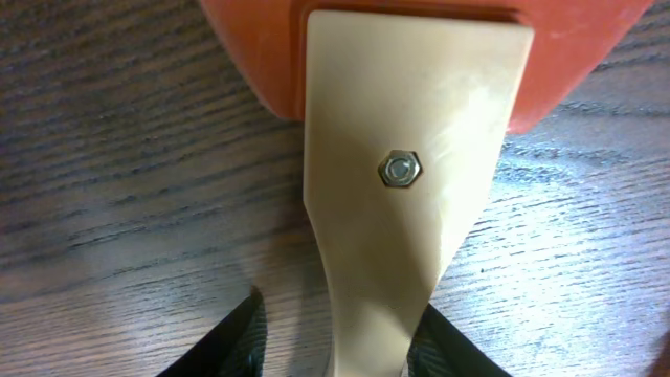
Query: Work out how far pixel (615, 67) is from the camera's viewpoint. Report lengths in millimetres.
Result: 68 millimetres
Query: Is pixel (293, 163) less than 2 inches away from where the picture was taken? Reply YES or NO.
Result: NO
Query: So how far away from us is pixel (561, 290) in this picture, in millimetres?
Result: 92 millimetres
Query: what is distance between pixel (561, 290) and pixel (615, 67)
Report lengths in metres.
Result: 0.06 metres
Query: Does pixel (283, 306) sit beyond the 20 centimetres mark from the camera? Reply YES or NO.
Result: NO
